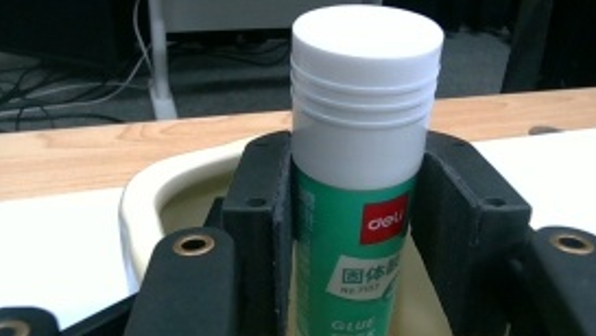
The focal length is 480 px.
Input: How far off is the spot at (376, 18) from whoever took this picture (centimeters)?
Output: About 8.2 cm.
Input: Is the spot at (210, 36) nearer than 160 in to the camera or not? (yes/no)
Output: yes
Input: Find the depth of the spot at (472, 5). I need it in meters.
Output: Around 2.379 m.
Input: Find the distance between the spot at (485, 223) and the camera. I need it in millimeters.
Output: It's roughly 70 mm from the lens.
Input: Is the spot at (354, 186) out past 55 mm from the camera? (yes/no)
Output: yes
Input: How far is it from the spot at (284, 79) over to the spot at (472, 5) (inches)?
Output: My estimate is 44.4 in.
